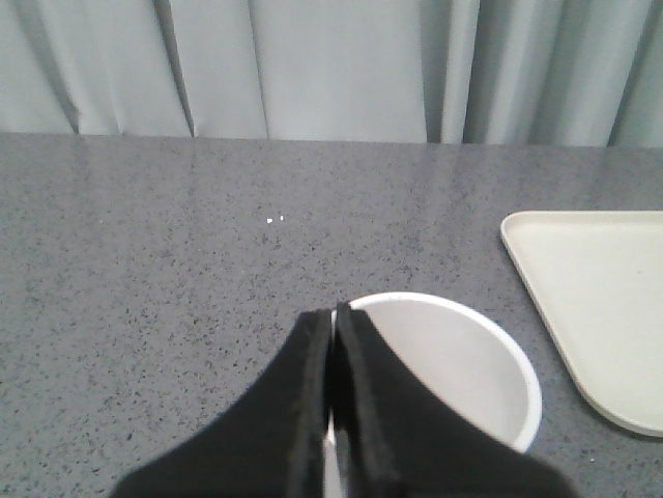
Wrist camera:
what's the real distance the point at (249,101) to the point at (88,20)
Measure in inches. 7 in.
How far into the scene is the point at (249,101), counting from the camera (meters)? 0.58 m.
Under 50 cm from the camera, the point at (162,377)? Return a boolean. True
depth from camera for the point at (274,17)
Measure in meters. 0.54 m.
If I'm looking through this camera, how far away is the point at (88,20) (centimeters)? 53 cm.
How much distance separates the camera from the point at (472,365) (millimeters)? 235 mm.
